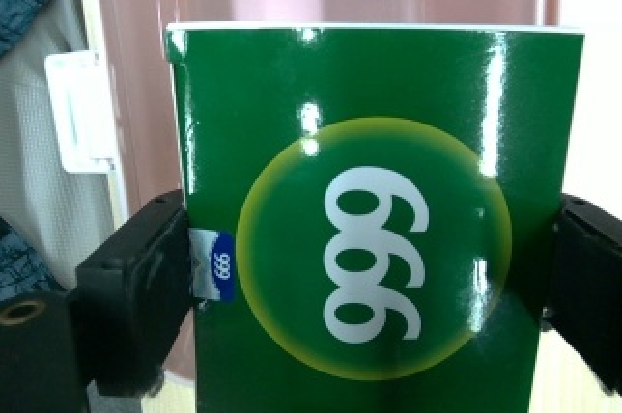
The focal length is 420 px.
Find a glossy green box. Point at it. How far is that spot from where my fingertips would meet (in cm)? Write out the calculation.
Where the fingertips would meet: at (357, 205), depth ≈ 11.2 cm
Glossy green box: at (373, 136), depth ≈ 7.6 cm
Ahead = object depth - fingertip depth = 7.6 - 11.2 = -3.6 cm
Right of the fingertips ≈ 0.0 cm
Down from the fingertips ≈ -1.5 cm
Total distance = √(ahead² + right² + down²) = √((-3.6)² + 0.0² + (-1.5)²) = 3.9 cm
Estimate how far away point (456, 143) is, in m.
0.076
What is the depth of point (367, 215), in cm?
7.9
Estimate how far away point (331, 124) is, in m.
0.076
